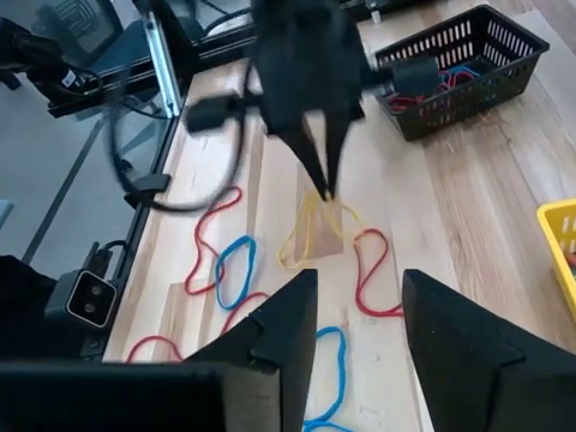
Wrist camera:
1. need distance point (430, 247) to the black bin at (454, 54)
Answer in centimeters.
roughly 24.7 cm
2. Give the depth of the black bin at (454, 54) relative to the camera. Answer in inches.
16.7 in or so.
